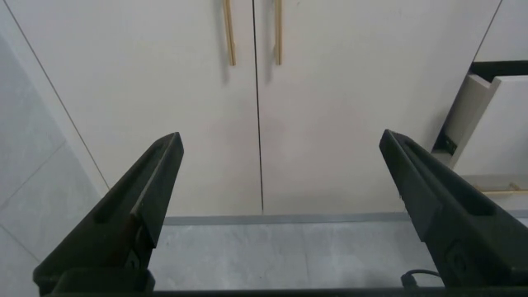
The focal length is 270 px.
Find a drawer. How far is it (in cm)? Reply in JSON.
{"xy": [483, 139], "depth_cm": 49.9}
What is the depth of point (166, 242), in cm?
83.4
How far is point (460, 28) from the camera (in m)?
0.450
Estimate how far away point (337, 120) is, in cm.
57.0
